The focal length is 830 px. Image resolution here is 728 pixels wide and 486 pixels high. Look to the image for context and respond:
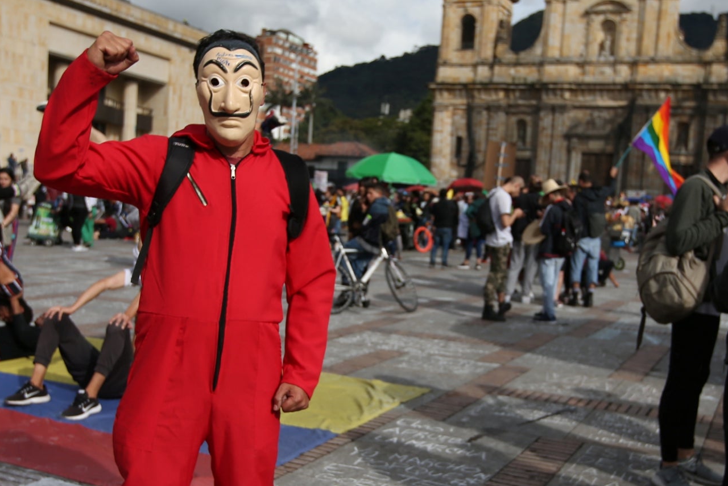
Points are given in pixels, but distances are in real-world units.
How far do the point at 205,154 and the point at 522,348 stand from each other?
20.6 feet

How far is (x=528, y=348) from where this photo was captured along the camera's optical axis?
820cm

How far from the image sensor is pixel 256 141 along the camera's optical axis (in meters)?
2.50

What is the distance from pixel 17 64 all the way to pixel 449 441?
119 feet

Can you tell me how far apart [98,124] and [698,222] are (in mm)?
38670

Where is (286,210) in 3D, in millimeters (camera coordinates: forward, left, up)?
(2437, 223, 92)

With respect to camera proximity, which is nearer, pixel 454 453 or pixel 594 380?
pixel 454 453

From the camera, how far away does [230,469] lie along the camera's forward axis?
2280mm

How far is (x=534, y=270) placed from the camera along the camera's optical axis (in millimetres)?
11914

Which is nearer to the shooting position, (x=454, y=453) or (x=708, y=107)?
(x=454, y=453)

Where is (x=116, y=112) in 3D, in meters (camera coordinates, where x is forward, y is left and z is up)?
(43.62, 12.59, 6.58)

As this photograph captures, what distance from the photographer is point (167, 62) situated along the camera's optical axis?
1782 inches

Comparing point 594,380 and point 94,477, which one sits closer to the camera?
point 94,477

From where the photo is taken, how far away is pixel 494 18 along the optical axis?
56180 mm

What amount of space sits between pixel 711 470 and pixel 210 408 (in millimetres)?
3249

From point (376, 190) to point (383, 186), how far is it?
0.18 metres

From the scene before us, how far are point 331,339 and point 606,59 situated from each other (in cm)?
4983

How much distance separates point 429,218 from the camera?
78.2ft

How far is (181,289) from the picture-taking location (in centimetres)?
227

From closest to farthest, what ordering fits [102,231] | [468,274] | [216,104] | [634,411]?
[216,104] < [634,411] < [468,274] < [102,231]

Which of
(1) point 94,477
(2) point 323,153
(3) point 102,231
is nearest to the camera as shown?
(1) point 94,477

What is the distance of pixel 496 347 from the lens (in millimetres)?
8176

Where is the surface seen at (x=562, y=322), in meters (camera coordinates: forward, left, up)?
(10.14, -2.48, -0.99)
